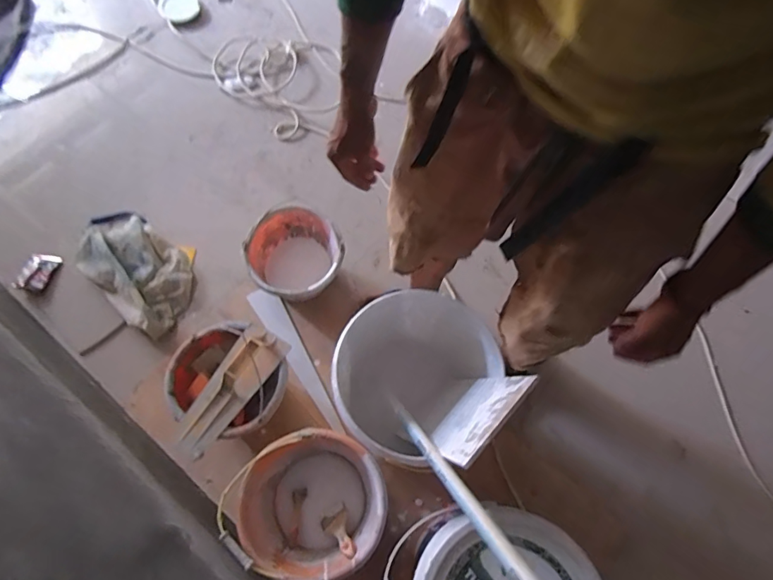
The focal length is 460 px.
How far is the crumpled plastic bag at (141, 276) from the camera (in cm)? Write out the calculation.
Endpoints: (86, 227), (185, 311)
Actual size ≈ 35.0 cm
Apparent size = sqrt((185 - 86)^2 + (311 - 227)^2) = 130 px
Depth = focal length * actual size / apparent size = 460 * 35.0 / 130 = 123.8 cm
